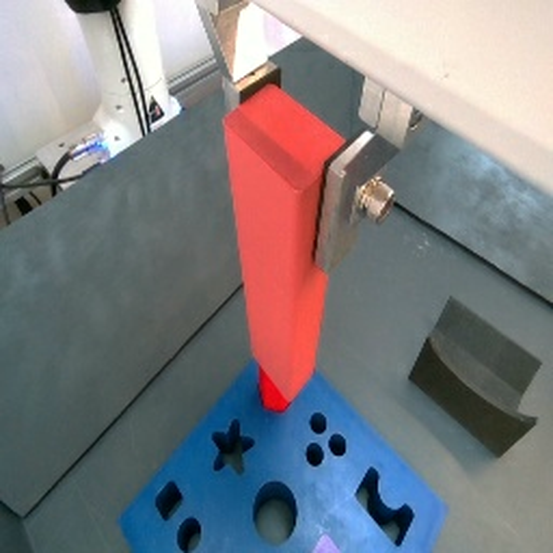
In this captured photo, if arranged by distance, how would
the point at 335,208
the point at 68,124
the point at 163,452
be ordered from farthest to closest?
the point at 68,124, the point at 163,452, the point at 335,208

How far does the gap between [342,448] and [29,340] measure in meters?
0.359

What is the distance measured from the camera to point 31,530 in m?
0.364

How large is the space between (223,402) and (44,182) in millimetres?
463

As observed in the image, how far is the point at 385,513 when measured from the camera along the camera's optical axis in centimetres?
34.0

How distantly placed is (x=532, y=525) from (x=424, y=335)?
19.4cm

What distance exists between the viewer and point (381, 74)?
2.94 inches

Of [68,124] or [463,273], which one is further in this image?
[68,124]

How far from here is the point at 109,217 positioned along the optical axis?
422 mm

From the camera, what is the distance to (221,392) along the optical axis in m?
0.444

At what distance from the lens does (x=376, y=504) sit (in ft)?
1.136

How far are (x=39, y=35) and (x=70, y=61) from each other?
62 millimetres

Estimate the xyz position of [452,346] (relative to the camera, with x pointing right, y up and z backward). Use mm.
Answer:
(254, -71, -468)

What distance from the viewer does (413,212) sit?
0.603m

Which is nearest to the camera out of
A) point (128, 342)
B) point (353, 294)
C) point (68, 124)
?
point (128, 342)

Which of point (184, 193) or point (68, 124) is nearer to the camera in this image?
point (184, 193)

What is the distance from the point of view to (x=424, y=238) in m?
0.583

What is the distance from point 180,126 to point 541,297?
57.1 cm

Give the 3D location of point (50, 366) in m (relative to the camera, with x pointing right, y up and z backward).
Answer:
(-0.251, -0.075, -0.384)

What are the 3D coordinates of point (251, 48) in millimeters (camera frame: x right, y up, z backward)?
(-7, 70, -136)

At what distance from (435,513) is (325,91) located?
53.2 cm

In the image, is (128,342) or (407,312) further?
(407,312)

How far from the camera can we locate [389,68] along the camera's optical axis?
2.84 inches
